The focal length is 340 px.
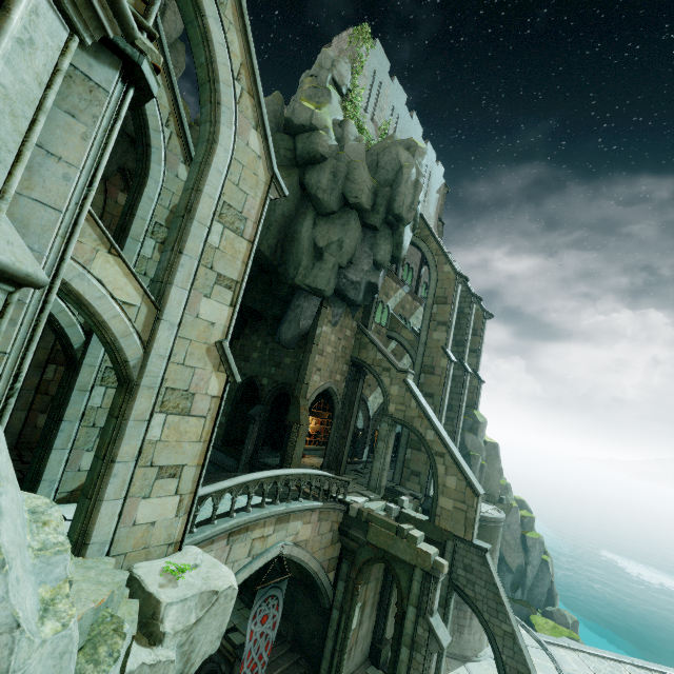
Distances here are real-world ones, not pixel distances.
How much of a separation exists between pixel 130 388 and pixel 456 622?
23189mm

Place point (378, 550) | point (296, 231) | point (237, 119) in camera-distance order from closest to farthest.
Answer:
point (237, 119) < point (378, 550) < point (296, 231)

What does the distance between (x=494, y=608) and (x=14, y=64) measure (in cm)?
2146

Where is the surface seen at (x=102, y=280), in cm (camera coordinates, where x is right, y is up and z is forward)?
(-516, 124, 742)

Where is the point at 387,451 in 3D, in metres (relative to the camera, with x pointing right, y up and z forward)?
(3.01, -6.88, 20.28)

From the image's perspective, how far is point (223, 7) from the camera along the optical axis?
912cm

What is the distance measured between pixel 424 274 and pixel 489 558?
24.1 meters

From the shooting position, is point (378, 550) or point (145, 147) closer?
point (145, 147)

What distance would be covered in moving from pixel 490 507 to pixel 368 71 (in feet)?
108

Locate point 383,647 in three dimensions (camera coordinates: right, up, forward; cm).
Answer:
(246, -1625, 1766)

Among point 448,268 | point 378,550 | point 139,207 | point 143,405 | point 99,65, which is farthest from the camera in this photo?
point 448,268

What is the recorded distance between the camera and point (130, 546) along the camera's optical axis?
324 inches

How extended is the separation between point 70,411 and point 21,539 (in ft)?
32.3

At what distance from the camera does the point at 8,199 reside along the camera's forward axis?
2836 mm

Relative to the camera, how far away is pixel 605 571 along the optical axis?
7594 cm

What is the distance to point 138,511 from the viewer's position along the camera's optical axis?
8.34m

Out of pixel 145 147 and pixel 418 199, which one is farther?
pixel 418 199

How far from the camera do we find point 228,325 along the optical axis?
9953 mm

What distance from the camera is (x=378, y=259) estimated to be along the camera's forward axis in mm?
21328

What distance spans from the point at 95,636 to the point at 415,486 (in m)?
20.5

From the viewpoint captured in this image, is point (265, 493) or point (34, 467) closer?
point (34, 467)

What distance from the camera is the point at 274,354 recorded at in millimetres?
22391

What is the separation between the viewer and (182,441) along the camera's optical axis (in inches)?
359
